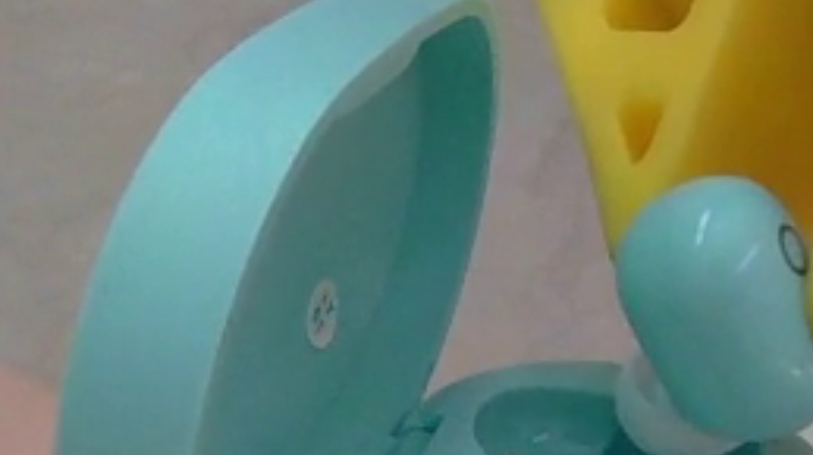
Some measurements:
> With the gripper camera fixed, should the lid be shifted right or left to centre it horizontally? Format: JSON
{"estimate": "right"}
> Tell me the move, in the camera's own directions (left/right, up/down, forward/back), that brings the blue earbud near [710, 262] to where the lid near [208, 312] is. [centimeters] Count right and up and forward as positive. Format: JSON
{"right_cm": -2.8, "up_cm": -0.4, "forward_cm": -2.6}
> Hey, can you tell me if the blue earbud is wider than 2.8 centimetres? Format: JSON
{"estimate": false}
